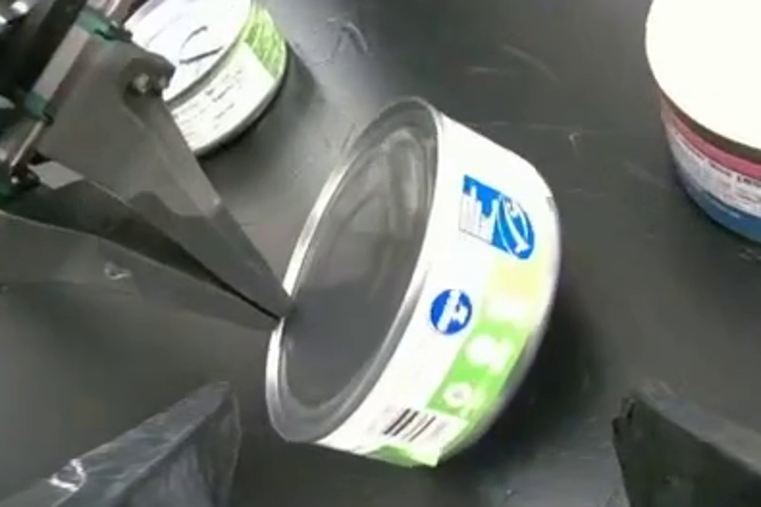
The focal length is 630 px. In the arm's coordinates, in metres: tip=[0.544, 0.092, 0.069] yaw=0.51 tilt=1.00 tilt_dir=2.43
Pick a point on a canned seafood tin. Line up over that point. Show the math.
Canned seafood tin: pixel (411, 284)
Going straight down, the gripper lands at: (538, 498)
Error right in the image ≈ -0.003 m
Error up in the image ≈ 0.027 m
Image right, in the arm's axes = (cos(yaw), sin(yaw)) = (cos(0.51), sin(0.51)) = (0.873, 0.488)
Image up, in the arm's axes = (-sin(yaw), cos(yaw)) = (-0.488, 0.873)
Move = error right * image right + error up * image up = -0.003 * (0.873, 0.488) + 0.027 * (-0.488, 0.873) = (-0.016, 0.022) m
Target = tip + move = (0.544, 0.092) + (-0.016, 0.022) = (0.528, 0.114) m
Length of the move = sqrt((-0.016)^2 + 0.022^2) = 0.027 m
Lined up already (within 0.02 m)? 0.027 >= 0.02, so no
